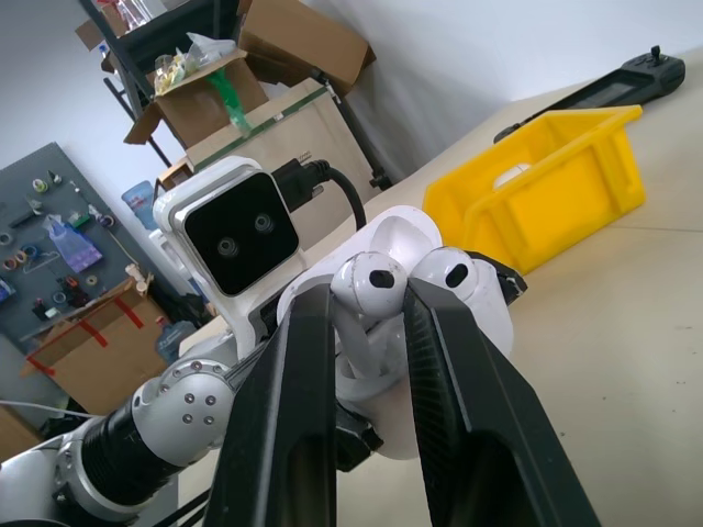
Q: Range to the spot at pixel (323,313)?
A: 3.1in
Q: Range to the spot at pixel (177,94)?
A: 40.3in
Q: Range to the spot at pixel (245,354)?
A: 7.5in
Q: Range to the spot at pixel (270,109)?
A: 41.7in
